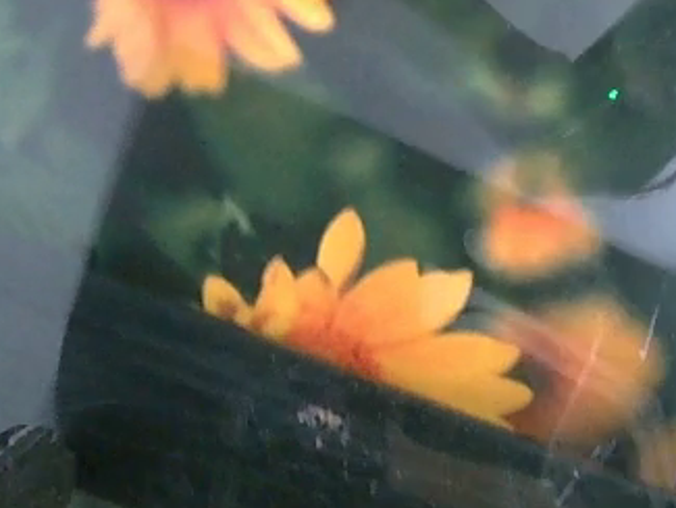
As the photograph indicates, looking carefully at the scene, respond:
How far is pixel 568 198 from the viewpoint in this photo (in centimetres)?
11.9

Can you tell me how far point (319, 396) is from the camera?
124 millimetres

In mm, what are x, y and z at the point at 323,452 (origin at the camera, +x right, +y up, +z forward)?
(-2, -29, 123)

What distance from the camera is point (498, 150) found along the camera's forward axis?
0.121 meters

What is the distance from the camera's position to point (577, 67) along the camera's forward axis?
0.119 meters

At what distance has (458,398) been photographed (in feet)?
0.400

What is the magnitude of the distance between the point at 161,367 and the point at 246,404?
0.047 ft

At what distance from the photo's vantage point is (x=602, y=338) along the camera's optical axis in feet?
0.387

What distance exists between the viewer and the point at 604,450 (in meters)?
0.118

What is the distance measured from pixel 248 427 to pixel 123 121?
0.051 metres

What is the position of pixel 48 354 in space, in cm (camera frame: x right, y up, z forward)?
(-4.4, -1.5, 13.4)

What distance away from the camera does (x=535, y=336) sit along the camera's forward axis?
0.393 feet

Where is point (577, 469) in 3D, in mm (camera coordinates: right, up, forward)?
(35, -31, 117)

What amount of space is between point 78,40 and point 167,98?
0.018 m

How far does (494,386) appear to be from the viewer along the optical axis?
0.396ft

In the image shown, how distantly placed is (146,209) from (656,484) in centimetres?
8.7

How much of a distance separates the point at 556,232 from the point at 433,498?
0.140 ft
